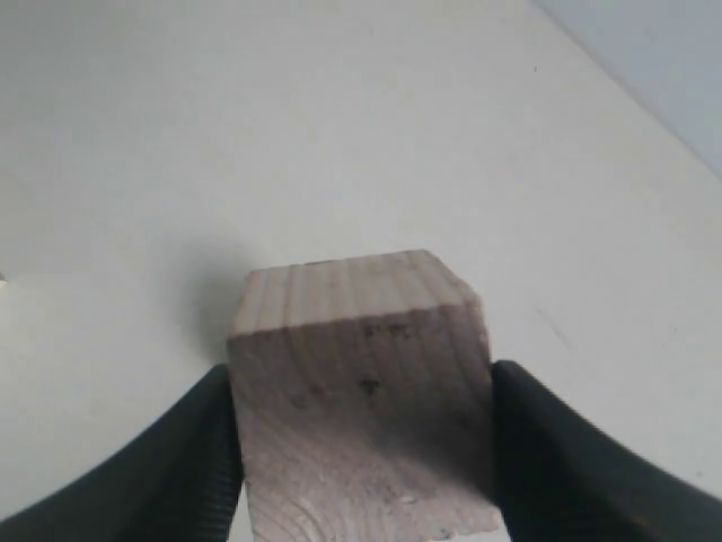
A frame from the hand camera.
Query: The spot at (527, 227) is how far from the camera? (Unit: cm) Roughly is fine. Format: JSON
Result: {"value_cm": 34}
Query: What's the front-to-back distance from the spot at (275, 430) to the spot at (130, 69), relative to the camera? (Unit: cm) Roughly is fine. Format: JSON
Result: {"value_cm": 23}
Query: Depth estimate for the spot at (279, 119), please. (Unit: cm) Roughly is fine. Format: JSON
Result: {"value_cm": 33}
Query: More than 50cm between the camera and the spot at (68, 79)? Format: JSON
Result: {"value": false}
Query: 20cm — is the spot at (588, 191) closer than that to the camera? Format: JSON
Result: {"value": false}
